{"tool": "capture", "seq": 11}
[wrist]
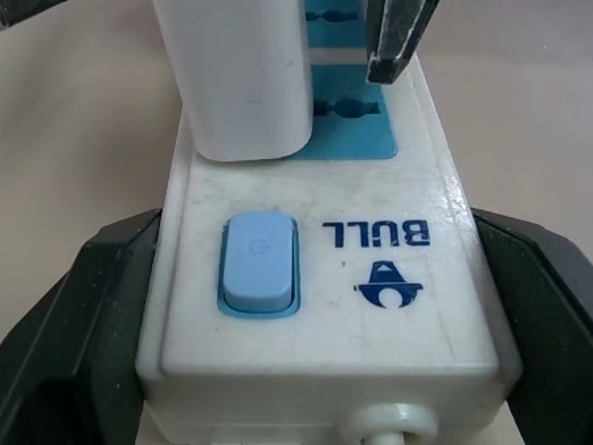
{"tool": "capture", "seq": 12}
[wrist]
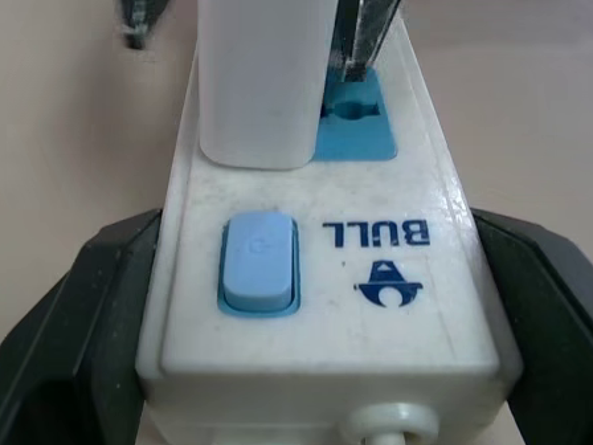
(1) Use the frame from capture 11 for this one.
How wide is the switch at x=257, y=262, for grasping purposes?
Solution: 0.013 m
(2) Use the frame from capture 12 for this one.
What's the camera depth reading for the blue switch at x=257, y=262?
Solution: 0.085 m
